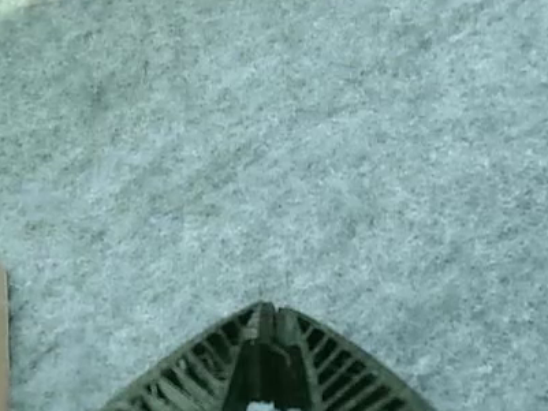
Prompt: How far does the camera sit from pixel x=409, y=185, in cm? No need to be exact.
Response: 18 cm

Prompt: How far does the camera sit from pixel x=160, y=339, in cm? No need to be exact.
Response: 18 cm

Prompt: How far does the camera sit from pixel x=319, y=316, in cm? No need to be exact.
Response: 17 cm

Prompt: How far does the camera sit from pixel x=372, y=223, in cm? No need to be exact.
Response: 17 cm

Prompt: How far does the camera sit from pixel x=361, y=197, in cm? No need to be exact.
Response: 18 cm

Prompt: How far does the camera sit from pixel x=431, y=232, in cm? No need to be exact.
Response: 17 cm

